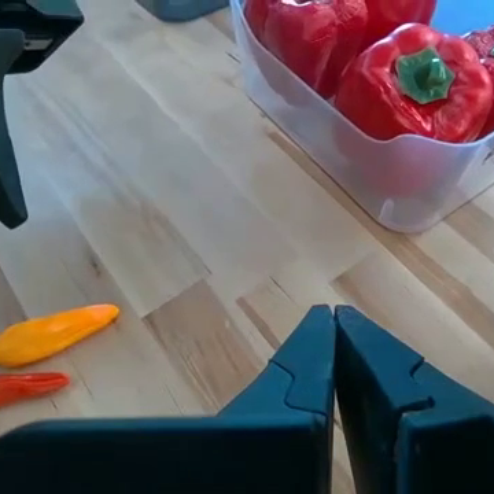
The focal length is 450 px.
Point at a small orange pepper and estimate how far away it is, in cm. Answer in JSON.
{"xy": [34, 338], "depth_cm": 20.7}
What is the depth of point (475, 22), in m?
0.290
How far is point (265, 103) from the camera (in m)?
0.309
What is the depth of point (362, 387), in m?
0.077
